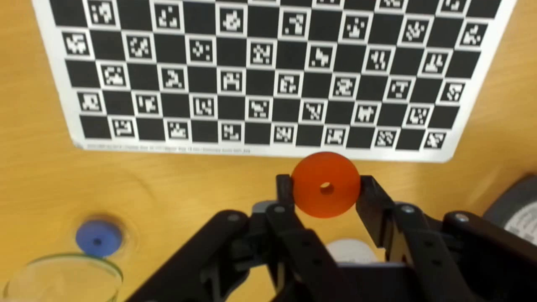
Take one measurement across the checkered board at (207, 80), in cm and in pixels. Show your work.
Actual size ≈ 29.8 cm
Endpoints: (55, 80), (483, 80)
Size in the image = 483 - 55 = 428 px
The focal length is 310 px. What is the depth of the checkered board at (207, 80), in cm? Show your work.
Distance = focal length × actual size / size in the image = 310 × 29.8 / 428 = 21.6 cm
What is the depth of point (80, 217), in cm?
27.2
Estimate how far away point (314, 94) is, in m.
0.221
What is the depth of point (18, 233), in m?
0.278
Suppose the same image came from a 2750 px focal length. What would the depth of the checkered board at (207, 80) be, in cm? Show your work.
Distance = focal length × actual size / size in the image = 2750 × 29.8 / 428 = 191.5 cm
